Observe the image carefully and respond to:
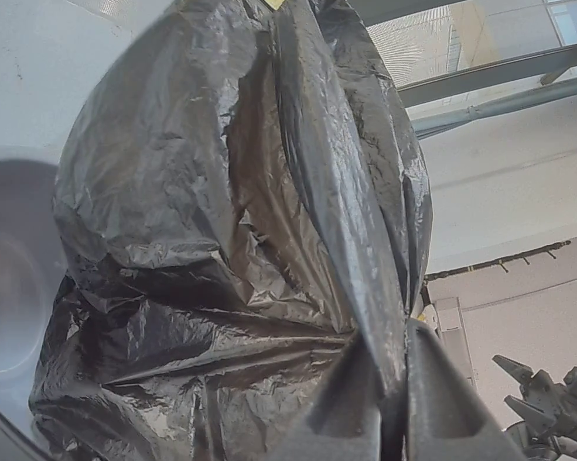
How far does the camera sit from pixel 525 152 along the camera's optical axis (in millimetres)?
2363

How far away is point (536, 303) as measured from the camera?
2963 mm

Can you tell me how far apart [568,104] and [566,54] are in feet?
3.47

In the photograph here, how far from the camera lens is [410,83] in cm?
188.3

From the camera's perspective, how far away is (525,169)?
2382 mm

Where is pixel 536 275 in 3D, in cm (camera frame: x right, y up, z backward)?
(294.4, -71.5, -295.9)

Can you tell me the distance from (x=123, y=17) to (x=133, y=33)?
3.8 centimetres

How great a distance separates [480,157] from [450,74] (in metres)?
1.21

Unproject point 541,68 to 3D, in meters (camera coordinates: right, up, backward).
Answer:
(1.838, 1.179, -1.514)

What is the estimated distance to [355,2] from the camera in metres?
0.85

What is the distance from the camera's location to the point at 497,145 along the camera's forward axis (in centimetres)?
247.8

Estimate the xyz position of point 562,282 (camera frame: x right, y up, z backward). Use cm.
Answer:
(327.4, -83.9, -280.8)

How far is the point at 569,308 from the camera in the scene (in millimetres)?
2789

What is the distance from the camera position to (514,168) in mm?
2432

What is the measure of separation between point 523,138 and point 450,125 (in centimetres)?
86.7

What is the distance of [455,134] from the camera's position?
8.666 ft
